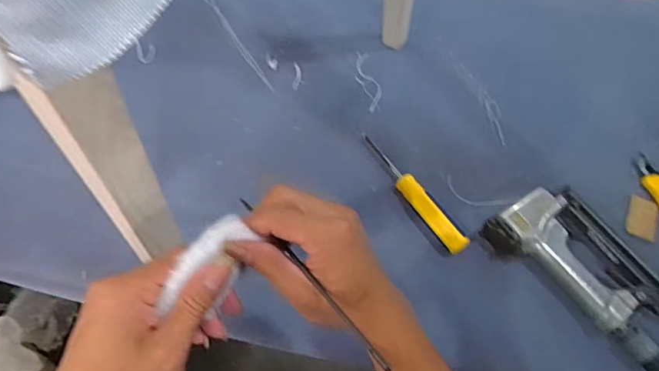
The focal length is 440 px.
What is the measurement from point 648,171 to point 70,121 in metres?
0.675

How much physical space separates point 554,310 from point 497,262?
0.079 meters

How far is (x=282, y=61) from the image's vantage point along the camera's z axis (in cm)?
69.5

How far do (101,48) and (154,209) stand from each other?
0.549 ft

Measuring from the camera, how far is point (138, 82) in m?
0.664

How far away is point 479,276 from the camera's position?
513mm

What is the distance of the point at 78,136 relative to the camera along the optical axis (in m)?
0.265

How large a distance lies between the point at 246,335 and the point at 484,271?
0.931 feet

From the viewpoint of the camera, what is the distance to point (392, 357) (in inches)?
12.27

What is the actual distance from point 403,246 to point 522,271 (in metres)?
0.140

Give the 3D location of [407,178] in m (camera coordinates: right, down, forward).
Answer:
(0.100, -0.008, 0.562)

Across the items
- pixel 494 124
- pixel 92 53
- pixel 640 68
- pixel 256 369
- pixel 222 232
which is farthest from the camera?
pixel 256 369

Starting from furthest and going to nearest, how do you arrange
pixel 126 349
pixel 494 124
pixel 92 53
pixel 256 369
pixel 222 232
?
pixel 256 369, pixel 494 124, pixel 222 232, pixel 126 349, pixel 92 53

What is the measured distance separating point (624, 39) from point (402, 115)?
45.0 centimetres

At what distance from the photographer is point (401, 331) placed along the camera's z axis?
314mm

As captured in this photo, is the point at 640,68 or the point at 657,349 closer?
the point at 657,349

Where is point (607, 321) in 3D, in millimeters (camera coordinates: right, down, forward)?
(305, 149, 472)

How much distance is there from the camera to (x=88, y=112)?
260mm

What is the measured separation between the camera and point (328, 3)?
79.5 cm

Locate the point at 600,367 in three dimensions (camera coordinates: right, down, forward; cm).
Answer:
(29.7, 19.9, 46.8)

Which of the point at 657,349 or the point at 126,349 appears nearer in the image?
the point at 126,349

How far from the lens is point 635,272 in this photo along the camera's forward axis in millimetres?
503

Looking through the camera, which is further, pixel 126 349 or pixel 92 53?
pixel 126 349
